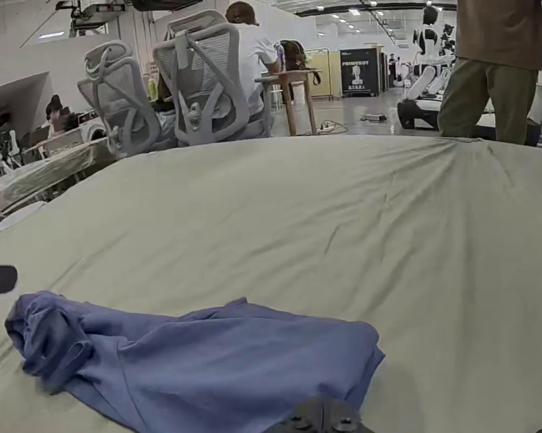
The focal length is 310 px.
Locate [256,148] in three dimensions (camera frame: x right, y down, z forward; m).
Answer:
(-0.053, -0.229, 1.048)

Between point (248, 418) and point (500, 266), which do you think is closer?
point (248, 418)

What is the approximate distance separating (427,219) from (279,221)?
0.232 meters

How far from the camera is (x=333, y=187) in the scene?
23.63 inches

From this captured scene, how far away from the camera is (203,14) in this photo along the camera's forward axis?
1.328 m

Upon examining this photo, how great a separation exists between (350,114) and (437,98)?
5.435 ft

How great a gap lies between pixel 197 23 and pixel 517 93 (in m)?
1.451

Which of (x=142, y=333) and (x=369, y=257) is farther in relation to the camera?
(x=369, y=257)

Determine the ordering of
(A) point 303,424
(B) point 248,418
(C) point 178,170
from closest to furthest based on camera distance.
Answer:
(A) point 303,424, (B) point 248,418, (C) point 178,170

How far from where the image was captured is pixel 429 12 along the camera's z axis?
289.9 centimetres

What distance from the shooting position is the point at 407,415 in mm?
177

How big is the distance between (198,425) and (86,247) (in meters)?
0.512

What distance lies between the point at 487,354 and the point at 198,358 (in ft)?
0.794

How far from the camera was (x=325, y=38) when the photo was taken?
676.0 cm

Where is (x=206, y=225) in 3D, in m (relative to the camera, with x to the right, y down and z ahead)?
(-0.111, 0.014, 0.532)

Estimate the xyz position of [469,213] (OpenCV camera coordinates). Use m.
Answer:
(0.314, -0.014, 0.426)

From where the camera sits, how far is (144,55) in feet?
22.463

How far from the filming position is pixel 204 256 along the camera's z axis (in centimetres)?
44.0

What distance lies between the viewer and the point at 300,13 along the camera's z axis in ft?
21.936

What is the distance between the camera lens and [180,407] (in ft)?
0.594

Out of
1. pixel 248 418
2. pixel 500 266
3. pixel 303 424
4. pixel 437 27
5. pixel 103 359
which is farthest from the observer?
pixel 437 27

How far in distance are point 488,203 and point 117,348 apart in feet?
1.895

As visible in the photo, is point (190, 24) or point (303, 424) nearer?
point (303, 424)
